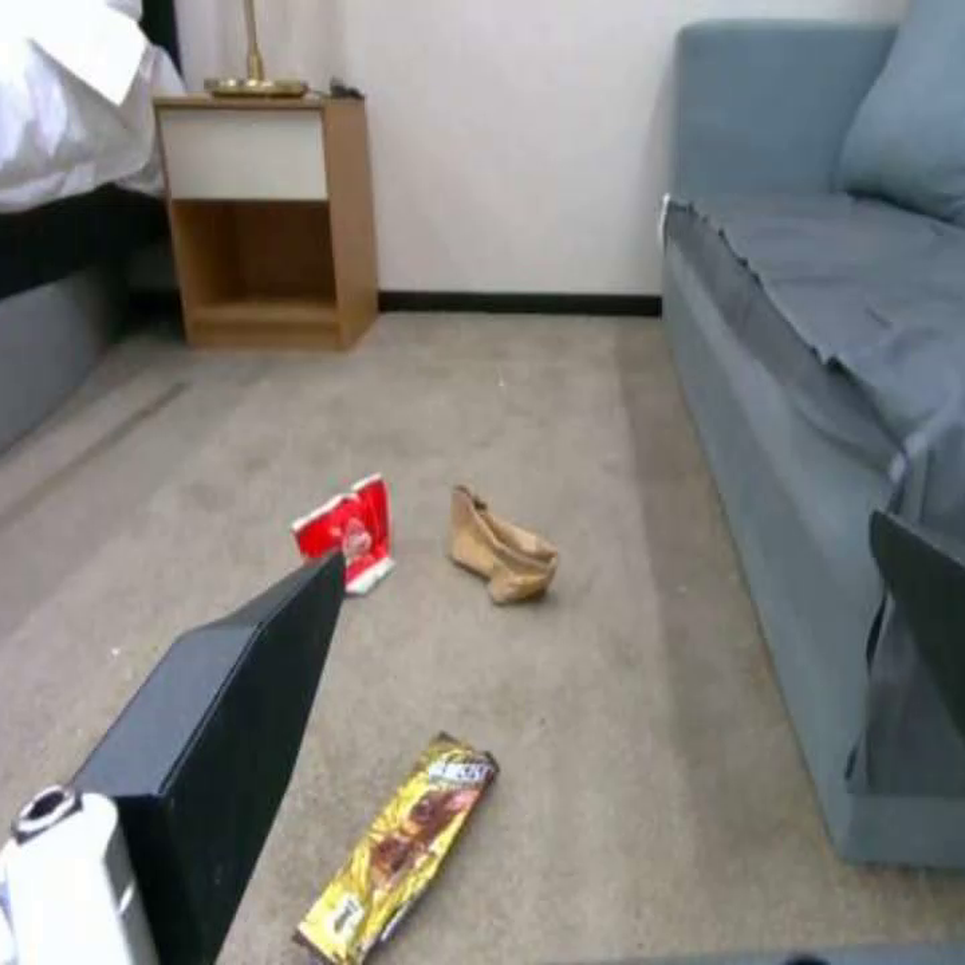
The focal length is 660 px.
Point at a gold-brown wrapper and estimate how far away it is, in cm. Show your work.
Location: (390, 869)
Edge pixels: (369, 829), (433, 876)
Span in pixels = √((433 − 369)² + (876 − 829)²) = 79 px
Actual span ≈ 6.7 cm
Depth = focal length × actual span ÷ span in pixels = 660 × 6.7 ÷ 79 = 56.0 cm
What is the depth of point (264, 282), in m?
1.847
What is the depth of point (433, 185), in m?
1.813
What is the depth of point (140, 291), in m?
1.847
